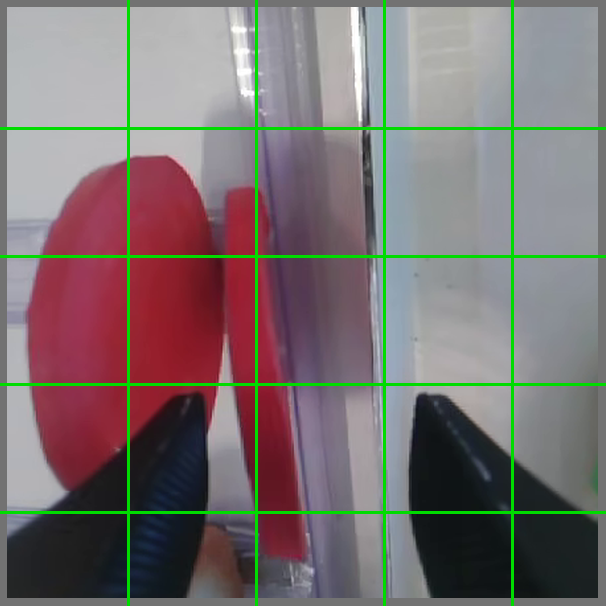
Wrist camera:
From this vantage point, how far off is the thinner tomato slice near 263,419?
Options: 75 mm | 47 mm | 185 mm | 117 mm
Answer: 117 mm
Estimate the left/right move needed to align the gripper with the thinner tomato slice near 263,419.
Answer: left: 8 mm
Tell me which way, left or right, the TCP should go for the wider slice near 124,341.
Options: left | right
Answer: left
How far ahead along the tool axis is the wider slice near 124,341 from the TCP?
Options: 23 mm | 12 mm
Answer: 12 mm
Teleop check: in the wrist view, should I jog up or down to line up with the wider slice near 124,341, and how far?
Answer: up: 10 mm
